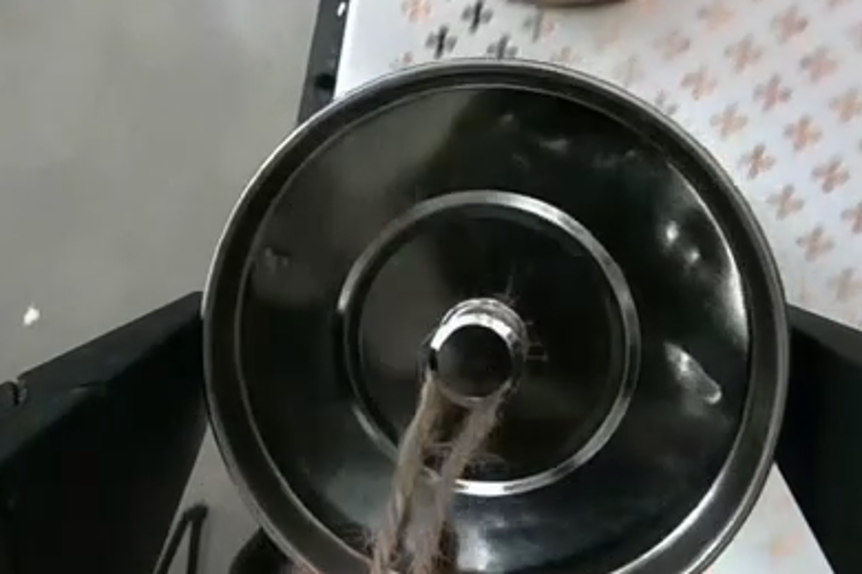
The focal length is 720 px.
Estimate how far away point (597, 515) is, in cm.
9.8
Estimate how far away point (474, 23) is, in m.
0.19
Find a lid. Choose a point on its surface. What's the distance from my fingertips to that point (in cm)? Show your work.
Where the fingertips would meet: pixel (487, 344), depth ≈ 11.0 cm
Lid: pixel (491, 235), depth ≈ 9.8 cm
Ahead = object depth − fingertip depth = 9.8 − 11.0 = -1.2 cm
Right of the fingertips ≈ 0.0 cm
Down from the fingertips ≈ -1.7 cm
Distance = √(ahead² + right² + down²) = √((-1.2)² + 0.0² + (-1.7)²) = 2.1 cm
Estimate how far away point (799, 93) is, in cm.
16.9
